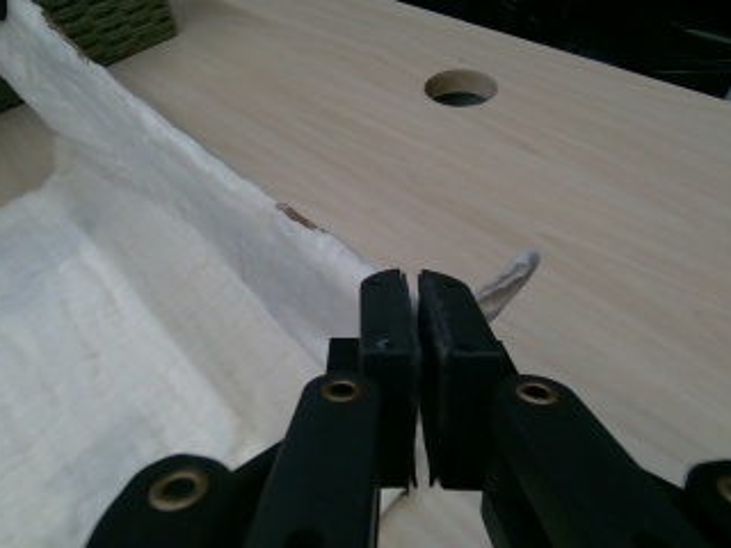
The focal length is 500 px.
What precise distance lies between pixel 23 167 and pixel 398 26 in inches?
11.53

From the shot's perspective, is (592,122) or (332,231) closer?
(332,231)

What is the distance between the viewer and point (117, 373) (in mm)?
215

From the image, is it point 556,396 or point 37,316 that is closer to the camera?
point 556,396

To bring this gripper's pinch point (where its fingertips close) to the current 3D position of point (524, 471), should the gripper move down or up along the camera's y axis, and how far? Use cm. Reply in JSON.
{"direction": "down", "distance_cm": 1.7}

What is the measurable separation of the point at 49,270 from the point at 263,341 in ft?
0.430

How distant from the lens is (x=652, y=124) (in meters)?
0.293

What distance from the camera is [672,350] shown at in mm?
201

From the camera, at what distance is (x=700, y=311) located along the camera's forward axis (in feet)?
0.693

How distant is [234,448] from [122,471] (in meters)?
0.043

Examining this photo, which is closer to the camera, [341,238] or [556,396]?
[556,396]

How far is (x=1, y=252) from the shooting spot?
0.888 ft

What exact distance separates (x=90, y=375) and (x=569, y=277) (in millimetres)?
219

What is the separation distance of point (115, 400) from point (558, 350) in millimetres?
186

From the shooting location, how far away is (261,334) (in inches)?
8.77

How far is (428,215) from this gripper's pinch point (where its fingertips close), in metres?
0.156

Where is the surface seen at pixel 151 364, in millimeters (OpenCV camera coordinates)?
(-94, 40, 217)

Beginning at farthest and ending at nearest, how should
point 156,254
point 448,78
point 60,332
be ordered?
point 448,78, point 156,254, point 60,332

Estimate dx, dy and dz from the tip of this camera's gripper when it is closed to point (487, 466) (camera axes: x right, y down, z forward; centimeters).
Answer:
(1.1, 2.2, -3.8)

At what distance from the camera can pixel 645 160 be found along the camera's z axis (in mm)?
274

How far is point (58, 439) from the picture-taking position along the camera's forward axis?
0.647 feet

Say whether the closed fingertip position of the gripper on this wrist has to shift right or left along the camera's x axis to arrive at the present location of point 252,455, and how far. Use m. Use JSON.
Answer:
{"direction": "left", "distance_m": 0.051}

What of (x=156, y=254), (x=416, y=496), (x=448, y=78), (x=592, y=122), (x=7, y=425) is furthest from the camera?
(x=448, y=78)

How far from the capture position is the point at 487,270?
235 millimetres

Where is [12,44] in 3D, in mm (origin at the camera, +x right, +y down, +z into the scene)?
(-174, -113, 241)

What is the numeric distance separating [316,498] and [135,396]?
0.183 meters

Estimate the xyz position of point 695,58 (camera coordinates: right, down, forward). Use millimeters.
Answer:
(935, -612, 1405)
